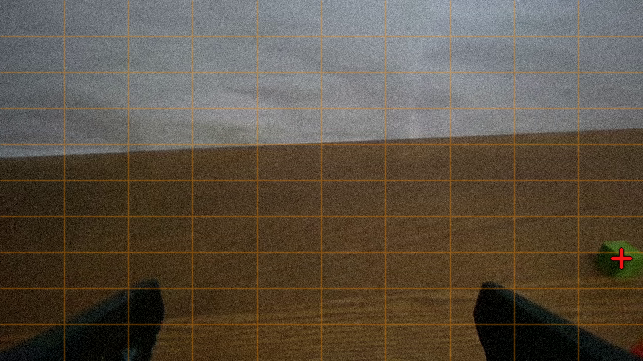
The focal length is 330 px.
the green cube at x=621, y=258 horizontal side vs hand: right
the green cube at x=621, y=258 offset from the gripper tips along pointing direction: 206 millimetres
